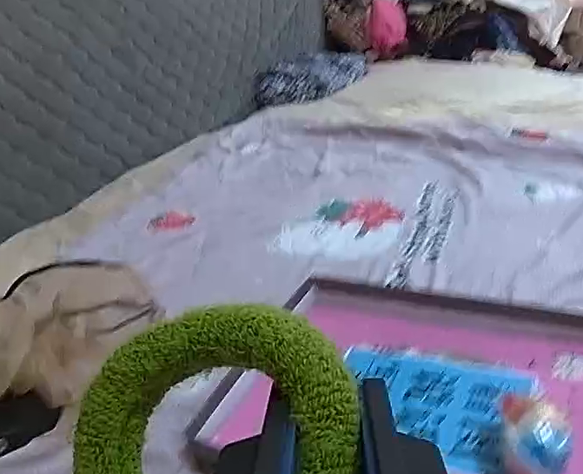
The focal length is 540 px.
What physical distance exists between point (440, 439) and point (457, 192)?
432 mm

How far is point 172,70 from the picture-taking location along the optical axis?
115.4cm

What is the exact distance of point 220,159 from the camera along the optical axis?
93.8 cm

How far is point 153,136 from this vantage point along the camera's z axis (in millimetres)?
1108

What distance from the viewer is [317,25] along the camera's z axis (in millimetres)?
1755

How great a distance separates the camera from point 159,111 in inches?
44.17

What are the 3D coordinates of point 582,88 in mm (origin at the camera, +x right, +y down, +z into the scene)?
(791, -420, 1271)

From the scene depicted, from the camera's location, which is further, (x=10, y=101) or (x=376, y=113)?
(x=376, y=113)

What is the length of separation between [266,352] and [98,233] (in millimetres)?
683

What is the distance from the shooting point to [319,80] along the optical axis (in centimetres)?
138.9

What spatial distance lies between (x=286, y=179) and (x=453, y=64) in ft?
3.50

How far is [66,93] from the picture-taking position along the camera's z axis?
0.91m

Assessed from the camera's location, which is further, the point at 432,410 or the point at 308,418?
the point at 432,410

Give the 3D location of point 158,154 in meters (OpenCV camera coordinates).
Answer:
(-0.287, -0.177, 1.120)

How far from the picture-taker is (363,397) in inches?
4.08

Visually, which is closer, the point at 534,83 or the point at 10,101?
the point at 10,101

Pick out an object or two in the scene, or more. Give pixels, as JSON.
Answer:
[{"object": "fuzzy green scrunchie", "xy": [220, 460]}]

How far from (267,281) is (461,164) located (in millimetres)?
385
